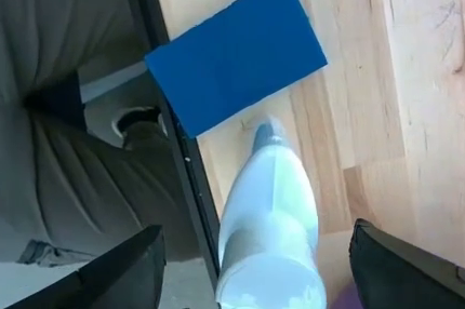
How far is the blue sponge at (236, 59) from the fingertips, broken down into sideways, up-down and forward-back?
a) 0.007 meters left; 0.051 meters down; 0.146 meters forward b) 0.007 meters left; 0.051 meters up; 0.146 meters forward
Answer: b
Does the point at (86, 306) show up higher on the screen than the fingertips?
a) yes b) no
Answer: b
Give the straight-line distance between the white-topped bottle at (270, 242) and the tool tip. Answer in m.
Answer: 0.020 meters.
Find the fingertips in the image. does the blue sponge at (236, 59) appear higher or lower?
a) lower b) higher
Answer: b
